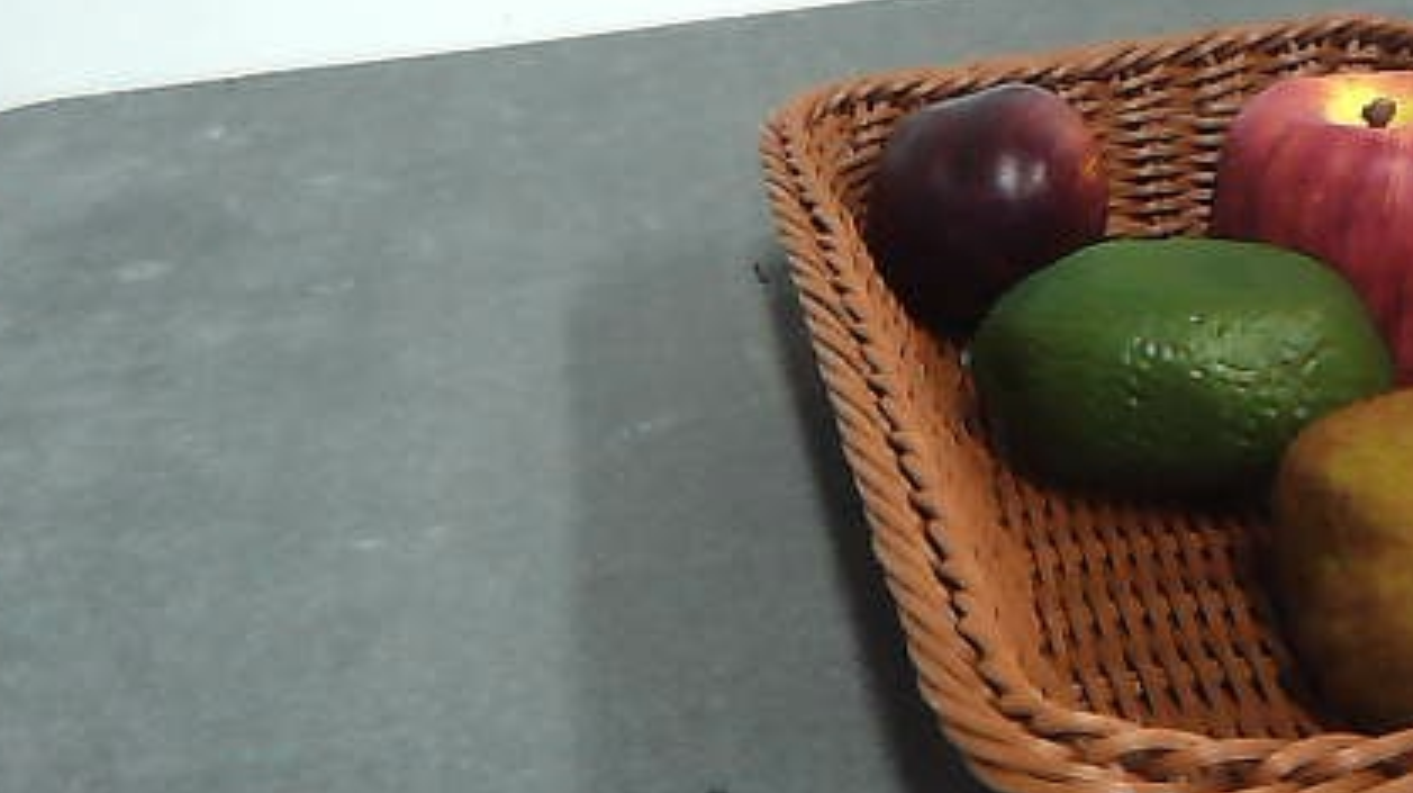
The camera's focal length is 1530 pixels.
Q1. In a horizontally flipped copy of this photo, which side would the red-yellow apple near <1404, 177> be on compared with the green fruit near <1158, 362>, left or right?
a. right b. left
A1. b

Q2. Moving a pointer leftward across the image, is the green fruit near <1158, 362> reached after the red-yellow apple?
a. yes b. no
A2. a

